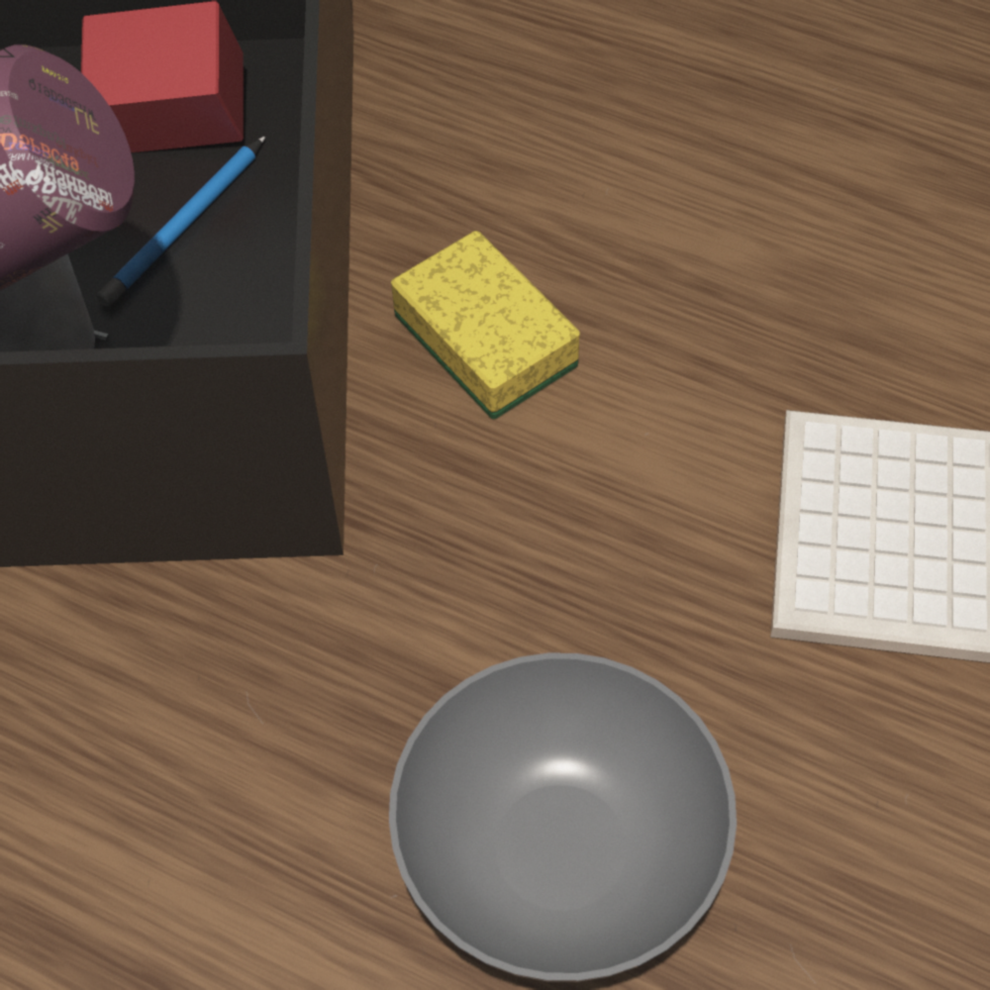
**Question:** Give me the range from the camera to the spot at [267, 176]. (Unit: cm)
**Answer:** 101.2

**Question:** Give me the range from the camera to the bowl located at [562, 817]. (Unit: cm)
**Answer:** 79.4

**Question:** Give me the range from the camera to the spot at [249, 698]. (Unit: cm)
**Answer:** 83.4

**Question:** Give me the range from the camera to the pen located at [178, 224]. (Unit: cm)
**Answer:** 98.1

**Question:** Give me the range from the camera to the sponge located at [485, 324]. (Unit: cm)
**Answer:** 91.5

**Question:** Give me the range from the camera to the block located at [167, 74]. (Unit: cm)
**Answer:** 97.0

